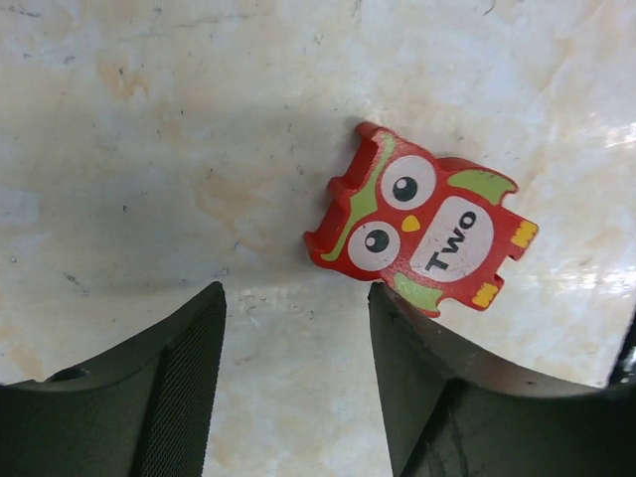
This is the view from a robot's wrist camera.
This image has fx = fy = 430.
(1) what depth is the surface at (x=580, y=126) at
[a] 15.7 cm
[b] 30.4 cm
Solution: [a]
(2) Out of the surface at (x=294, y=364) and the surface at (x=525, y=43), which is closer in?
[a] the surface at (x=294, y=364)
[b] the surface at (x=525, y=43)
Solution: [b]
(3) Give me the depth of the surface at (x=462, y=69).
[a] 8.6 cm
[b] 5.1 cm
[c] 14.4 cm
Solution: [c]
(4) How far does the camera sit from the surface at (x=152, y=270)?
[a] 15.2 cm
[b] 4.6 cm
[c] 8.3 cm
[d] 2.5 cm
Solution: [a]
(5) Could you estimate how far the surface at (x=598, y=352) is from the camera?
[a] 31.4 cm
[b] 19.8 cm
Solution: [b]
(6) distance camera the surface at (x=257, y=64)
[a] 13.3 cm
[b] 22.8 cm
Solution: [a]
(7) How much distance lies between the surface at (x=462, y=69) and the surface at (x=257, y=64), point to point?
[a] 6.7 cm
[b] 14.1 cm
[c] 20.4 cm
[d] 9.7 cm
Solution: [a]
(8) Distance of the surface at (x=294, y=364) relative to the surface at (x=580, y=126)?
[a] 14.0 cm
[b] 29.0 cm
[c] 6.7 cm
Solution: [a]
